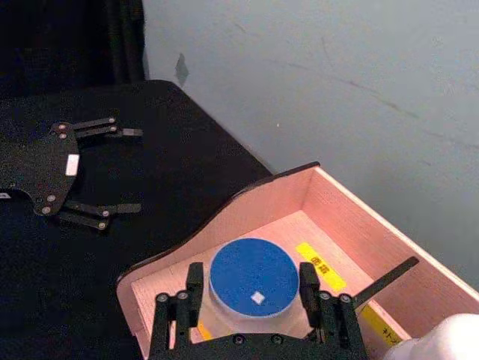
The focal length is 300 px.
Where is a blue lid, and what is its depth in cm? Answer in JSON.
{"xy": [253, 275], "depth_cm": 15.6}
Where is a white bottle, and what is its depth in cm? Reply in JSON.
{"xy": [453, 340], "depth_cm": 10.0}
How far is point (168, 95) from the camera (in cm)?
66.4
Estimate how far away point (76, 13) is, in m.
0.715
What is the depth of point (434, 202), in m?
0.278
